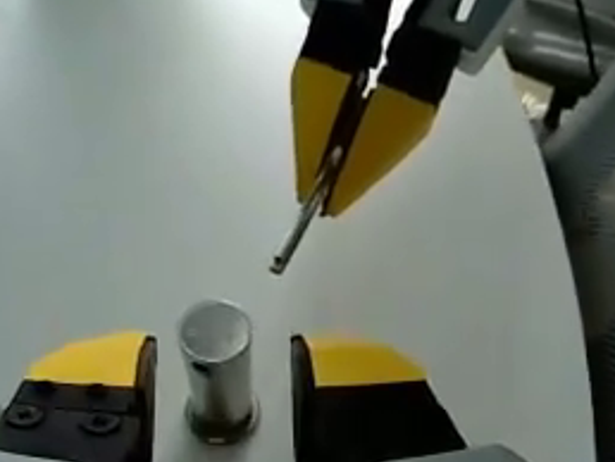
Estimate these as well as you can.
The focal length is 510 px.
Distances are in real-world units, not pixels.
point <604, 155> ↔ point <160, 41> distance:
334 millimetres
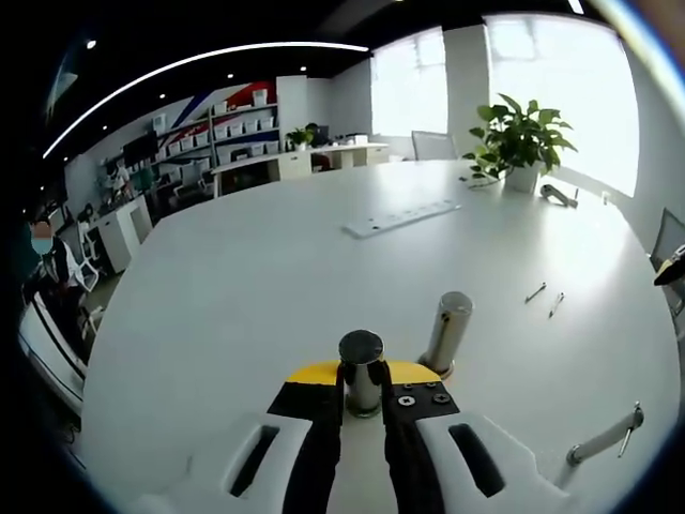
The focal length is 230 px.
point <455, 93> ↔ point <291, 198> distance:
2773 millimetres
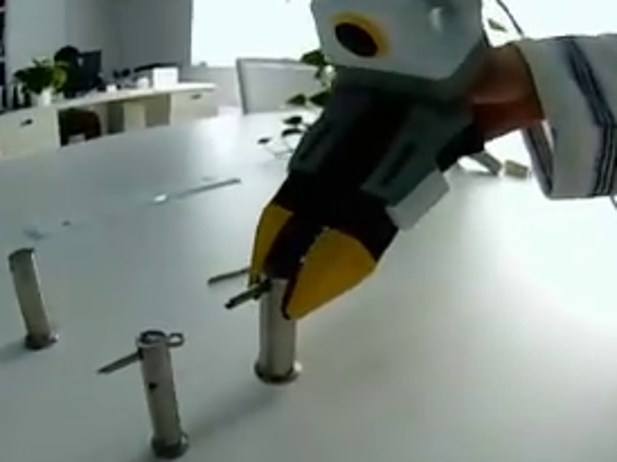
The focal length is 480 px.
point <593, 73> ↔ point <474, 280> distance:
226 millimetres
